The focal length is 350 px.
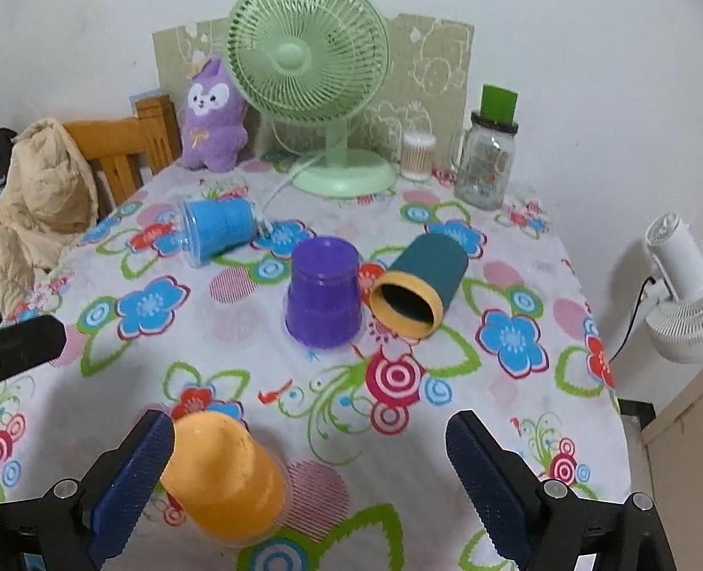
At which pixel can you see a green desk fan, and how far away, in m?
(312,72), 0.364 m

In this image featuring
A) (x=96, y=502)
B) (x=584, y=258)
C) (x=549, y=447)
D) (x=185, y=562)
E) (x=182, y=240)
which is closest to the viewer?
(x=96, y=502)

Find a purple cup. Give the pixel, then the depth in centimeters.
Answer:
(325, 294), 26.4 centimeters

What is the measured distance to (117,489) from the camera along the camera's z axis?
59 millimetres

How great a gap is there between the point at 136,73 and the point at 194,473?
78.7cm

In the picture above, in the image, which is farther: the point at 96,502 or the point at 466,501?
the point at 466,501

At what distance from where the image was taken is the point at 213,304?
337 millimetres

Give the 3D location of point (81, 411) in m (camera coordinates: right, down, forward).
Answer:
(-0.234, 0.107, 0.229)

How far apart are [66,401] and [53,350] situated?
202 mm

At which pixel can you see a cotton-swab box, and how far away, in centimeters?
(418, 156), 54.5 centimeters

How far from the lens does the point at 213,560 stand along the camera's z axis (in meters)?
0.162

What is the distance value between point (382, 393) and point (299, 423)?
0.070 m

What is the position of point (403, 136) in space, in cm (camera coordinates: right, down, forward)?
(9.0, -24.6, 54.4)

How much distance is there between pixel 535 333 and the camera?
33.0cm

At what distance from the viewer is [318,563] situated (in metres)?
0.171

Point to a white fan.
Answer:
[696,296]

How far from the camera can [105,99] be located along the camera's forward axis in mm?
590

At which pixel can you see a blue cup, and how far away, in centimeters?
(217, 230), 36.3 centimeters

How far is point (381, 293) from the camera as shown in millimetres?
333

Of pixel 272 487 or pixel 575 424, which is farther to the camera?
pixel 575 424

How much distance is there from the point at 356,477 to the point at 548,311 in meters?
0.280

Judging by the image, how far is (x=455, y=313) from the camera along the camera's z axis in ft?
1.127
